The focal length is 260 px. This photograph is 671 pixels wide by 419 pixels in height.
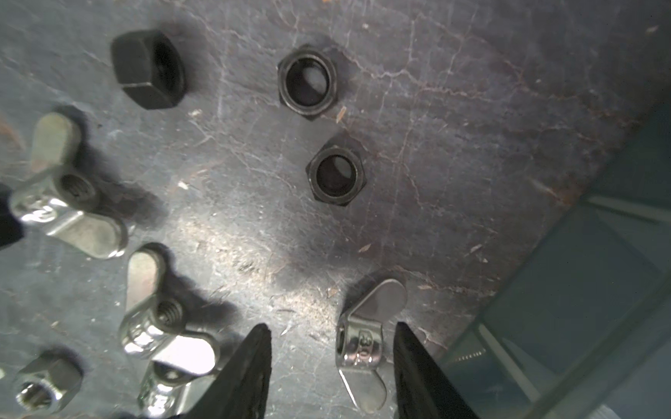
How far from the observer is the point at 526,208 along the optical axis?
11.2 cm

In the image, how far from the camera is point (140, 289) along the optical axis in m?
0.11

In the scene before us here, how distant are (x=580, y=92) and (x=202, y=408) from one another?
162mm

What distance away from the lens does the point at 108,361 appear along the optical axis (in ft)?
0.41

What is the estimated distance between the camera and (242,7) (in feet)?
0.29

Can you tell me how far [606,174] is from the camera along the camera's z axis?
0.10 metres

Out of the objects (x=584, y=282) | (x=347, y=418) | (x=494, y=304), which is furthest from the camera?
(x=347, y=418)

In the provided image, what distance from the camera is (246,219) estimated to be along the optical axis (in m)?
0.11

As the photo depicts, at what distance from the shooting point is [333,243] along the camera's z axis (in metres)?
0.11

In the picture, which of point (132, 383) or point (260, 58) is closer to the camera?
point (260, 58)

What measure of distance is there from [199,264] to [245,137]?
0.187ft

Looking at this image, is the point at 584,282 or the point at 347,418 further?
the point at 347,418

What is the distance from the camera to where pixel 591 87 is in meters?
0.10

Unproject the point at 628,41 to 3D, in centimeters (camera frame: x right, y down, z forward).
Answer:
(11.2, -6.0, 9.6)

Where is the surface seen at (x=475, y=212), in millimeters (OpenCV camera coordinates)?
(60, 1, 112)

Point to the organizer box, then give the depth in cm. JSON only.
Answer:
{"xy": [606, 294], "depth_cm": 8.1}

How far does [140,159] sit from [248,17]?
6.8cm

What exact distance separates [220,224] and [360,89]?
0.255 ft
